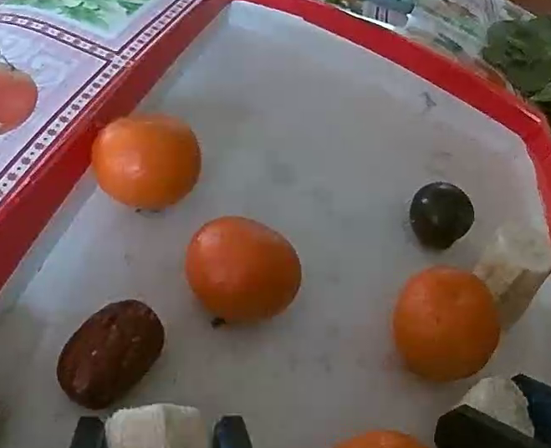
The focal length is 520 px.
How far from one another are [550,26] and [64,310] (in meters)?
0.477

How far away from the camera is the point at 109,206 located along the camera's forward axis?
0.169 m

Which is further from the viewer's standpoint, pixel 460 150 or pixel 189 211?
pixel 460 150

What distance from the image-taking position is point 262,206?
19.0 cm

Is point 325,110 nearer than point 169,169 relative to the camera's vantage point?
No

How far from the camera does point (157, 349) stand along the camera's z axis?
0.130 m

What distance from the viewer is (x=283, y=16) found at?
0.917 feet

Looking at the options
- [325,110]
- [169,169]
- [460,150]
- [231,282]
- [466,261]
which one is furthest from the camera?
[460,150]

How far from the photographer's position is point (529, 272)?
0.167 m

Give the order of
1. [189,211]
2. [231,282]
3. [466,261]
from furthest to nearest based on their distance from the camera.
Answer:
1. [466,261]
2. [189,211]
3. [231,282]

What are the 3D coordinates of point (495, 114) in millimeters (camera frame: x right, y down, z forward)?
(133, -68, 283)

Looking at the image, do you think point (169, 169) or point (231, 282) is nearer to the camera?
point (231, 282)

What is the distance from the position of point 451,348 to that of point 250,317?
0.204 ft

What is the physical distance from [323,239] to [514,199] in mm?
134

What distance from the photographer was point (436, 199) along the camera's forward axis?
0.197 metres

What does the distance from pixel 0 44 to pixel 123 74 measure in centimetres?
8.1

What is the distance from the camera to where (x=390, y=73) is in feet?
0.938

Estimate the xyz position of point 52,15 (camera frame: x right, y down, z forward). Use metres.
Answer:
(-0.108, -0.113, 0.234)

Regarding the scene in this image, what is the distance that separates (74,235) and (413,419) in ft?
0.408

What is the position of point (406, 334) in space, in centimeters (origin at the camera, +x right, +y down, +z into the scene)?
(4.1, 3.2, 15.2)

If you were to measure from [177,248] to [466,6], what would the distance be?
460 millimetres

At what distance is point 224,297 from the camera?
0.448 feet

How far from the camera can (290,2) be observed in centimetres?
27.5
